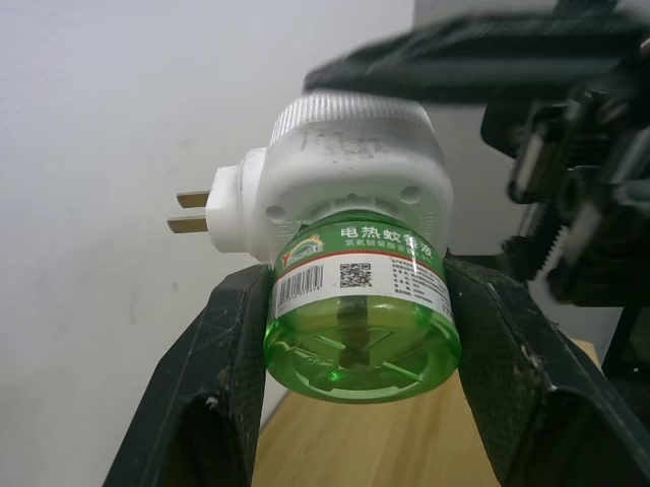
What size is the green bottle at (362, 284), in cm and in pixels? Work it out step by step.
Physical span ~ 4.2 cm
Opposite edges: (362, 211), (362, 402)
Span in pixels = 402 - 211 = 191 px
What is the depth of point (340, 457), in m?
0.38
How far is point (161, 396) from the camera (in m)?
0.06
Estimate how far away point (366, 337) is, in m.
0.07
